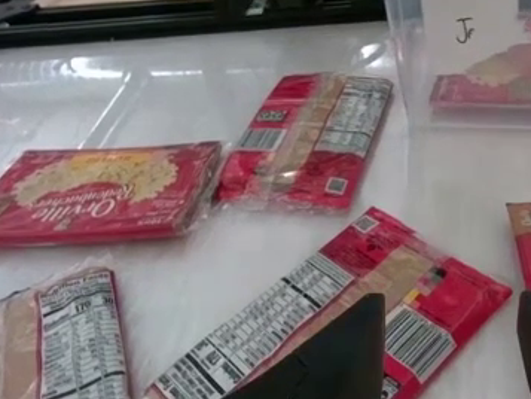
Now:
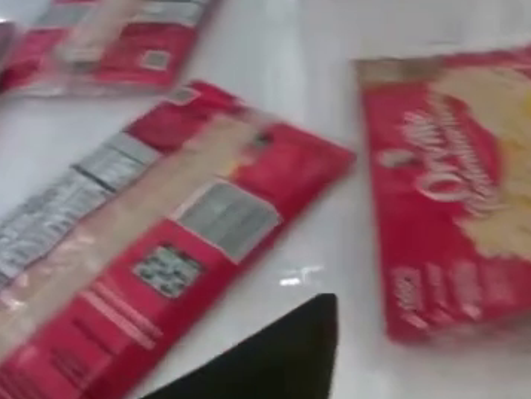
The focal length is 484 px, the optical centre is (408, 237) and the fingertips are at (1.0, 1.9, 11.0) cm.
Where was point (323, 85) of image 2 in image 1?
[474, 223]
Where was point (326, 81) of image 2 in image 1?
[476, 218]
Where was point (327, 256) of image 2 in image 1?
[492, 382]
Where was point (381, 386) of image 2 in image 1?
out of view
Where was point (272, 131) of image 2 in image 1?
[444, 265]
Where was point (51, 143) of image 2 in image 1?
[258, 255]
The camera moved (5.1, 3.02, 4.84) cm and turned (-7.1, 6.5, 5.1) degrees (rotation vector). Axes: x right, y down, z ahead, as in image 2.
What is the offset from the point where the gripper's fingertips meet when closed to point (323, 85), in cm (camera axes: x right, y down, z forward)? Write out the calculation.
Match in image 1: (474, 223)
Lens distortion: small
Without the rotation = (474, 223) rotated by (7.1, -6.5, -5.1) degrees = (415, 159)
Parallax in x = 415 - 323 = 92 px
Pixels from centre = 415 - 408 = 7 px
Depth = (focal length * move right - pixels from centre * move ahead) / parallax = (484 * 5.1 - 7 * 4.84) / 92 = (2468.4 - 33.88) / 92 = 2434.52 / 92 = 26.5 cm
Right of the camera = (x - centre x) * depth / focal length = (323 - 408) * 26.5 / 484 = -4.7 cm
Down from the camera = (y - centre y) * depth / focal length = (85 - 237) * 26.5 / 484 = -8.3 cm
Offset = (right, down, depth) - fingertips = (-4.7, -8.3, 26.5) - (1.0, 1.9, 11.0) = (-5.7, -10.2, 15.5) cm
Would closing now pinch that exact spot? no
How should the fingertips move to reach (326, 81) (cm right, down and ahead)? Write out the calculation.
Match in image 1: (476, 218)
Lens distortion: small
Without the rotation = (476, 218) rotated by (7.1, -6.5, -5.1) degrees = (417, 154)
Parallax in x = 417 - 326 = 91 px
Pixels from centre = 417 - 408 = 9 px
Depth = (focal length * move right - pixels from centre * move ahead) / parallax = (484 * 5.1 - 9 * 4.84) / 91 = (2468.4 - 43.56) / 91 = 2424.84 / 91 = 26.6 cm
Right of the camera = (x - centre x) * depth / focal length = (326 - 408) * 26.6 / 484 = -4.5 cm
Down from the camera = (y - centre y) * depth / focal length = (81 - 237) * 26.6 / 484 = -8.6 cm
Offset = (right, down, depth) - fingertips = (-4.5, -8.6, 26.6) - (1.0, 1.9, 11.0) = (-5.5, -10.5, 15.6) cm
Would closing now pinch that exact spot? no
